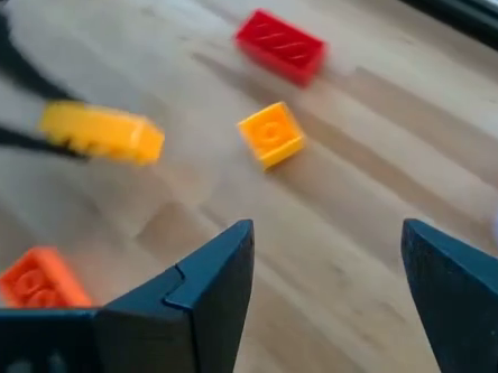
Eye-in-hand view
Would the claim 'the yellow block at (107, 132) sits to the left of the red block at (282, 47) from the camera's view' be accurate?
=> yes
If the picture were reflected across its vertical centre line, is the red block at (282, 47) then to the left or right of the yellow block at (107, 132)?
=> left
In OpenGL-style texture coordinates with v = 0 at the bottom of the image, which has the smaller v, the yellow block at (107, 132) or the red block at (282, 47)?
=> the yellow block
